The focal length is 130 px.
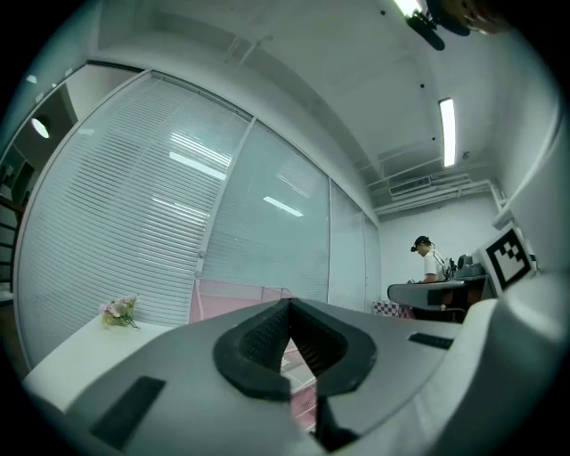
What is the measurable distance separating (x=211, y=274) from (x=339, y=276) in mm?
1215

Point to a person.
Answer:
(429, 260)

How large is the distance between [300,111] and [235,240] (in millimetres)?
1980

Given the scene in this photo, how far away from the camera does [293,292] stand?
0.910 meters

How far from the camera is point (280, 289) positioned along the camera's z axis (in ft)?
1.578

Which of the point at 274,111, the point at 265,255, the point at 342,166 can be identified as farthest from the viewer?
the point at 342,166

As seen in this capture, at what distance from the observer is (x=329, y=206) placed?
1468mm

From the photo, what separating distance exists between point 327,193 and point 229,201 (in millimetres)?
1130

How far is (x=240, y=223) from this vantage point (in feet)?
2.521

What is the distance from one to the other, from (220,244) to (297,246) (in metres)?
0.569

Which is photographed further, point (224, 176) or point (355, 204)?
point (355, 204)

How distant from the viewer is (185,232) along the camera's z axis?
57.1 centimetres

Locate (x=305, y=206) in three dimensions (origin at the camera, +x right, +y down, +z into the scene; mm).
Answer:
(165, -205, 1183)

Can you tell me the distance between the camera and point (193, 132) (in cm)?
66.1

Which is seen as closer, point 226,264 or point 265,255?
point 226,264

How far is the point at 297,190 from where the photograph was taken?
1159mm

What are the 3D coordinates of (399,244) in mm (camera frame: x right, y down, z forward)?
(2353, 320, 2322)

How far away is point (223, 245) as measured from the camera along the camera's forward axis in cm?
68.3
